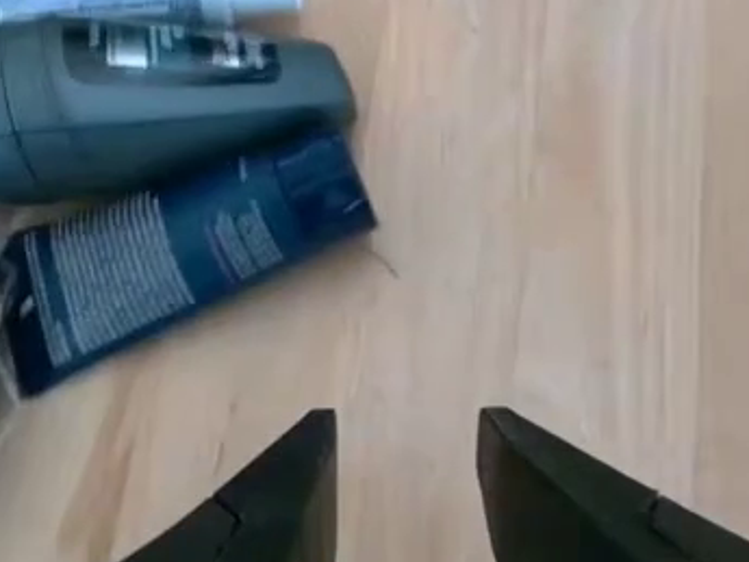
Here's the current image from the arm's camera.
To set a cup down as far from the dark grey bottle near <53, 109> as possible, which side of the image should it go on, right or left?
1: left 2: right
2
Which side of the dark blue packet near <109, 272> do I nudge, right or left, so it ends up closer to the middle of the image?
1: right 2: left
2
